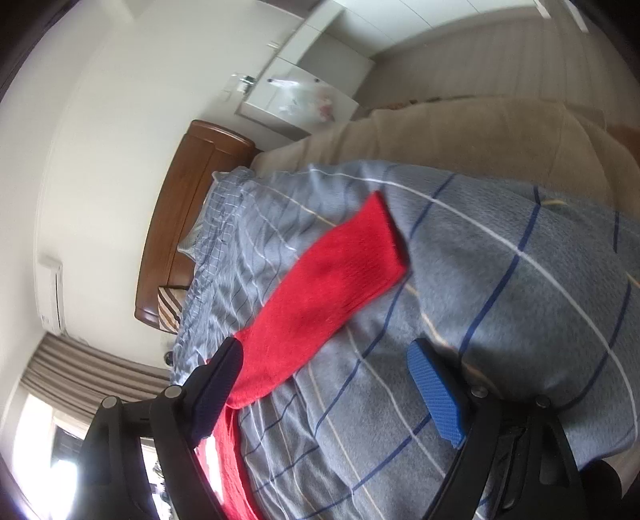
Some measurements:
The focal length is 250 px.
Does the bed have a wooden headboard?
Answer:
Yes, there is a brown wooden headboard at the end of the bed.
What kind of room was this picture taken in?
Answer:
A bedroom
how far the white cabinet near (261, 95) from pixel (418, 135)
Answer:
about 1454 mm
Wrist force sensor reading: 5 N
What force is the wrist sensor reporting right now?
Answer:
The wrist sensor is reporting 5 N.
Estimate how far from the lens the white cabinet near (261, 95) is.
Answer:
about 1176 mm
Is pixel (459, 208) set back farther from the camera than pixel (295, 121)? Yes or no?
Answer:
no
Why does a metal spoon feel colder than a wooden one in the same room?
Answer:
Metal conducts heat away from your hand faster than wood does.
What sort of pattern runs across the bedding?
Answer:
Crossing lines, like a plaid
